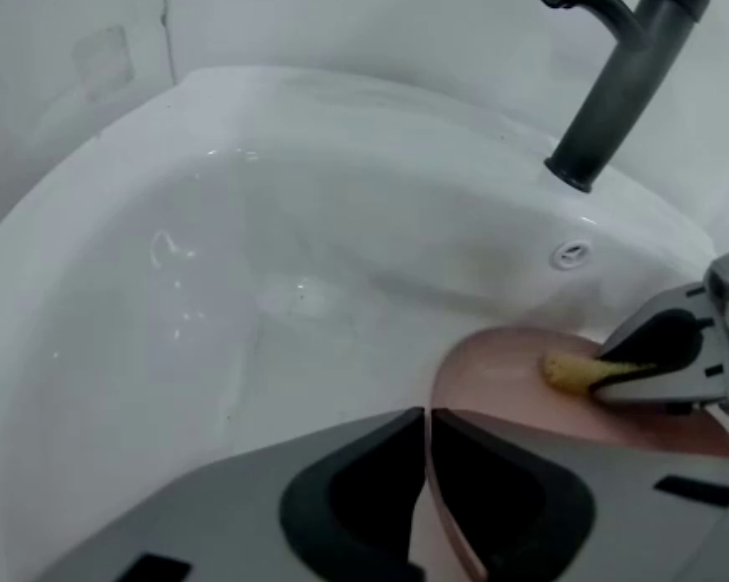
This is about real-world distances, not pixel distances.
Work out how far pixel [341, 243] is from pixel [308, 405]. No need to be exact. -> about 11 cm
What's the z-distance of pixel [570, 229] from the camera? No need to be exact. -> about 14 cm
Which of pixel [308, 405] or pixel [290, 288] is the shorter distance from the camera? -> pixel [308, 405]
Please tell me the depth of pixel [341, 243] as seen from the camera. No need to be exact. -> about 18 cm
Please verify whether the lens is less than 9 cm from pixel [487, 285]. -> no
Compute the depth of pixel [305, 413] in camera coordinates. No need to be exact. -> about 16 cm
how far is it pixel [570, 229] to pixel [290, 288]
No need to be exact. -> about 22 cm
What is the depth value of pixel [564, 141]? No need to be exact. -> about 14 cm
